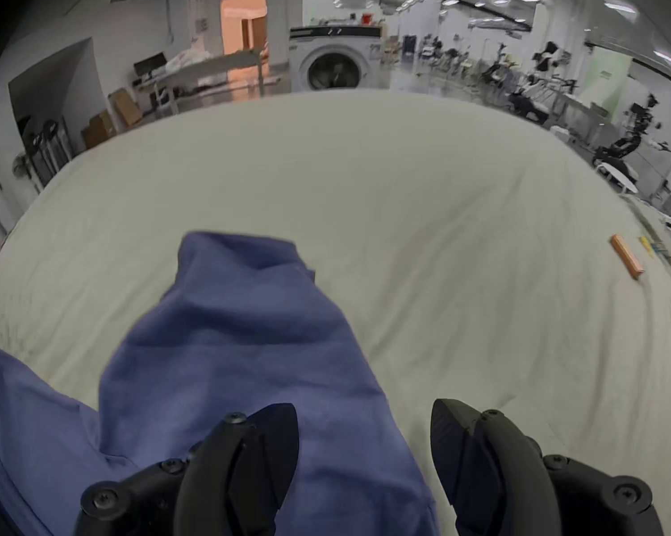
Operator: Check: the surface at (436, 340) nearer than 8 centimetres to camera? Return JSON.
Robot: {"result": false}
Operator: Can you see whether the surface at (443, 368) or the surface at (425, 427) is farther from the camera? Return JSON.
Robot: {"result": "surface at (443, 368)"}
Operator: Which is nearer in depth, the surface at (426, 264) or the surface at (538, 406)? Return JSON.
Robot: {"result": "surface at (538, 406)"}
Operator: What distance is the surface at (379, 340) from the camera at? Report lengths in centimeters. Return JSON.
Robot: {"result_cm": 15.2}
